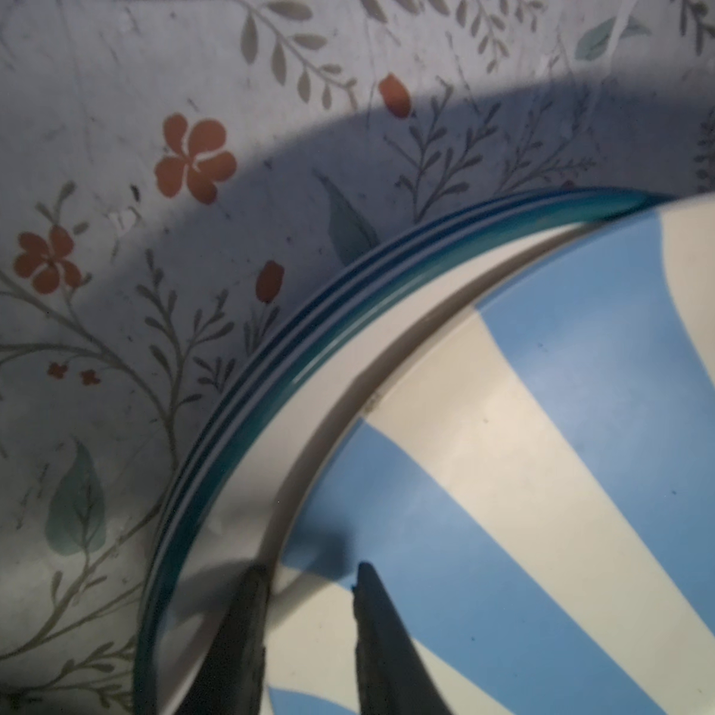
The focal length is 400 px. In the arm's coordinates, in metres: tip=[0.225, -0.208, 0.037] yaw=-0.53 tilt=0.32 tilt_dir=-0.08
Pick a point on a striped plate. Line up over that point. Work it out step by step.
Striped plate: pixel (599, 485)
Going straight down, the gripper lands at: (304, 590)
Offset right in the image ~ 0.078 m
Offset up in the image ~ 0.015 m
Image right, in the arm's axes = (cos(yaw), sin(yaw)) = (cos(-0.53), sin(-0.53)) = (0.863, -0.506)
Image up, in the arm's axes = (-sin(yaw), cos(yaw)) = (0.506, 0.863)
Move = offset right * image right + offset up * image up = 0.078 * (0.863, -0.506) + 0.015 * (0.506, 0.863) = (0.075, -0.027) m
Goal = tip + move = (0.225, -0.208) + (0.075, -0.027) = (0.300, -0.235) m
Length of the move = sqrt(0.075**2 + (-0.027)**2) = 0.080 m
Lined up already (within 0.02 m)? 0.080 >= 0.02, so no
